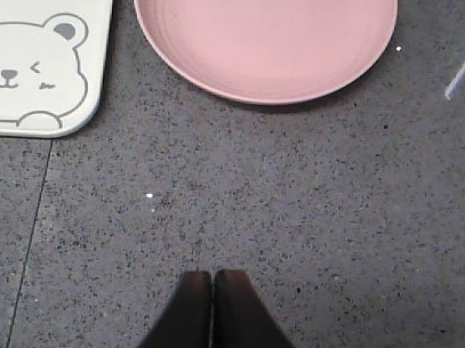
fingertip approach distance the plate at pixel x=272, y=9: 14 inches
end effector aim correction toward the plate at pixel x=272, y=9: Right: 2 inches, up: 1 inch
